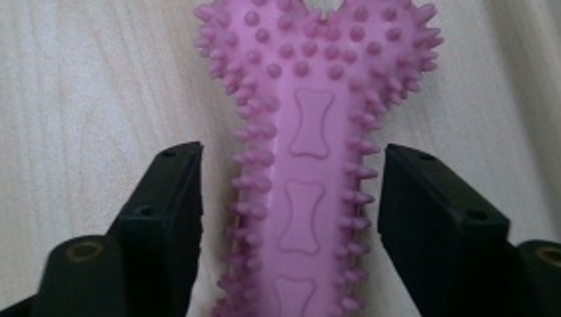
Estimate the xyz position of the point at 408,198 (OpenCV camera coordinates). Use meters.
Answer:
(0.024, 0.008, 0.085)

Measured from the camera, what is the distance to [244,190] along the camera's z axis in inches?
3.21

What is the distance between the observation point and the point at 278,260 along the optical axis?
0.085 metres

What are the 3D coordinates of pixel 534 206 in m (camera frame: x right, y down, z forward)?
(0.070, 0.013, 0.126)

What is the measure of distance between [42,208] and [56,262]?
0.226ft

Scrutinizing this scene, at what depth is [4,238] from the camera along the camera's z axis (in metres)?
0.119

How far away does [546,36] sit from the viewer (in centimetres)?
13.0

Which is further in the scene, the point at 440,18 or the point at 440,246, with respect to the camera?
the point at 440,18

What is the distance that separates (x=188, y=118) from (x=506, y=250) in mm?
86

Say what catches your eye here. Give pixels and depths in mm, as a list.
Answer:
- bone [302, 204]: 84 mm

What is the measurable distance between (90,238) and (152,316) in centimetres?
1.7

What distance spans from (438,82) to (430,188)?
2.33 inches

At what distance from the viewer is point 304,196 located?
8.4cm

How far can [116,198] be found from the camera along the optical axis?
12.1 centimetres

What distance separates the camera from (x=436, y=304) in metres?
0.075

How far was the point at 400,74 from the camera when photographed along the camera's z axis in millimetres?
87

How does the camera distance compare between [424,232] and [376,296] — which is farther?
[376,296]
